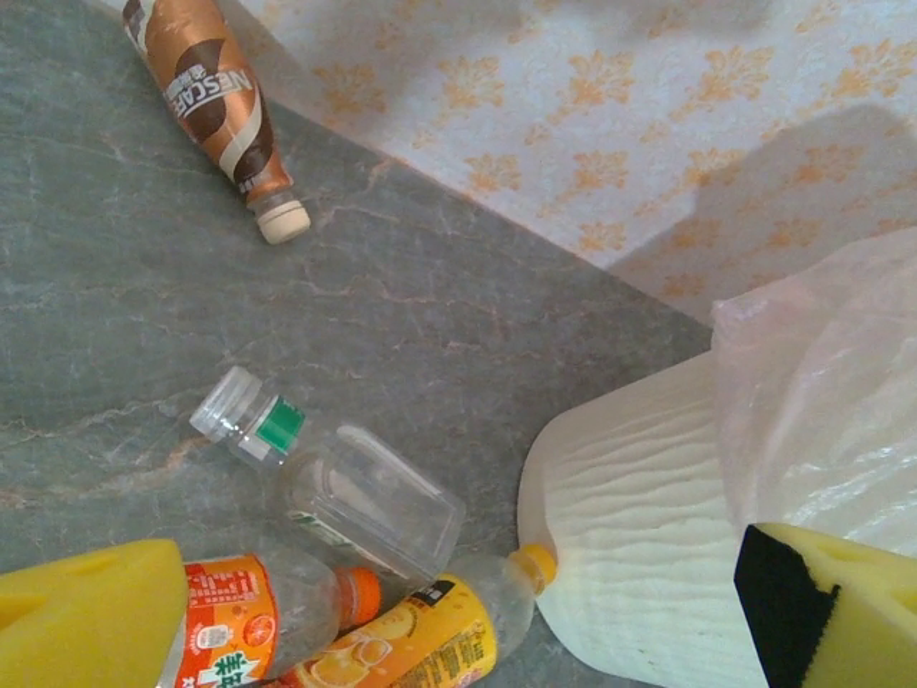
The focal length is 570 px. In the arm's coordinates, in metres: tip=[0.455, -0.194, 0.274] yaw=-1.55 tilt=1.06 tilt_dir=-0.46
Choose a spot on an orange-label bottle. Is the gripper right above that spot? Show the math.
Orange-label bottle: pixel (434, 641)
Going straight down, the gripper lands at: (140, 587)
Offset right in the image ≈ 0.137 m
Offset up in the image ≈ -0.027 m
Image right, in the arm's axes = (cos(yaw), sin(yaw)) = (cos(-1.55), sin(-1.55)) = (0.021, -1.000)
Image up, in the arm's axes = (-sin(yaw), cos(yaw)) = (1.000, 0.021)
Move = offset right × image right + offset up × image up = 0.137 × (0.021, -1.000) + (-0.027) × (1.000, 0.021) = (-0.024, -0.138) m
Goal = tip + move = (0.455, -0.194) + (-0.024, -0.138) = (0.431, -0.332) m
Length of the move = √((-0.024)² + (-0.138)²) = 0.140 m
Lined up (within 0.02 m)? 0.140 ≥ 0.02, so no
